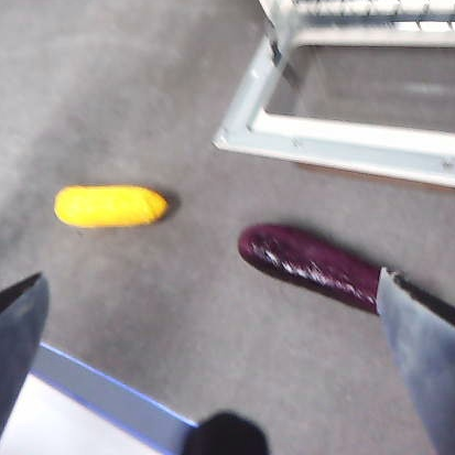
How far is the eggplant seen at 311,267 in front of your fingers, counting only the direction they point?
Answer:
22.6cm.
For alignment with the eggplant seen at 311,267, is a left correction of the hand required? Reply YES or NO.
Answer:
NO.
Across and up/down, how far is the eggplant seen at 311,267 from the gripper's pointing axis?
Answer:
Right: 7.3cm / down: 12.6cm.
